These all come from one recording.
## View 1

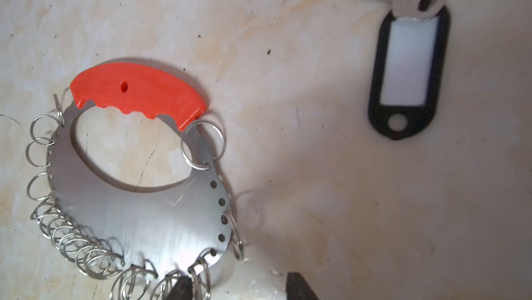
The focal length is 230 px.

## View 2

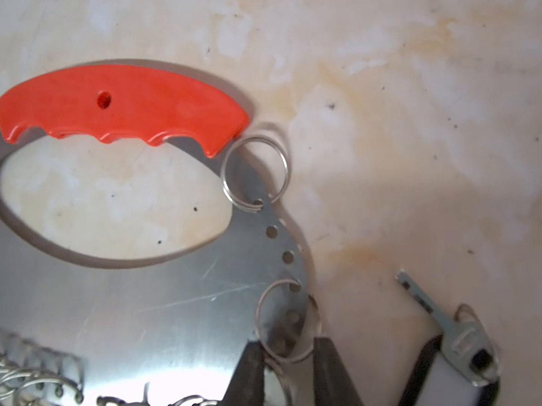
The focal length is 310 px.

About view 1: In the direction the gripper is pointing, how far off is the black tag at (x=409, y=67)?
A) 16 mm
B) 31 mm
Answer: B
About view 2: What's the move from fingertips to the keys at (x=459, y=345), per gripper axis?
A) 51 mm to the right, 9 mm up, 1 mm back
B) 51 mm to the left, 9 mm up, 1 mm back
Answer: A
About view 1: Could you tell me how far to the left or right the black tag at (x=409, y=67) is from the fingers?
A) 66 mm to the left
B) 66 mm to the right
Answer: B
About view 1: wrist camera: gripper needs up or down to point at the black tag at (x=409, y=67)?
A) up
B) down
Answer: A
